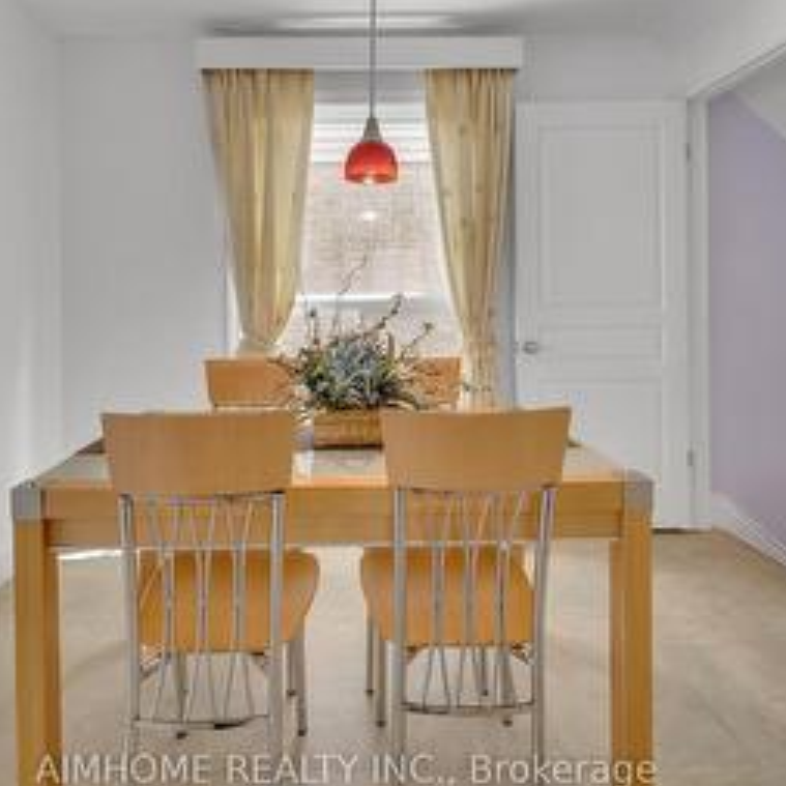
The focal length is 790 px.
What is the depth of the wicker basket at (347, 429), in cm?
224.0
